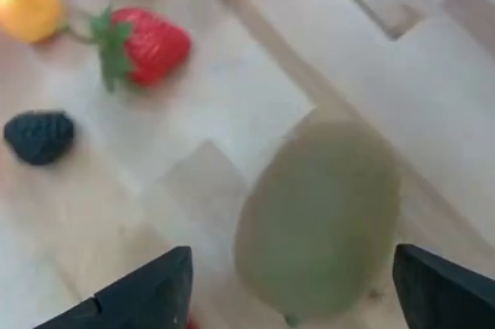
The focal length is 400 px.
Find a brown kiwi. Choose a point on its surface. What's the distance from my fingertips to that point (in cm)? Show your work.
Where the fingertips would meet: pixel (303, 265), depth: about 10.9 cm
Brown kiwi: pixel (319, 220), depth: about 15.6 cm
Forward = object depth - fingertip depth = 15.6 - 10.9 = 4.7 cm
Right of the fingertips: about 1.1 cm
Down from the fingertips: about -1.0 cm
Total distance = sqrt(forward^2 + right^2 + down^2) = sqrt(4.7^2 + 1.1^2 + (-1.0)^2) = 4.9 cm
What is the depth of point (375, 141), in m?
0.16
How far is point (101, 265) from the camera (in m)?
0.17
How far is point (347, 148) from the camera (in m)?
0.16
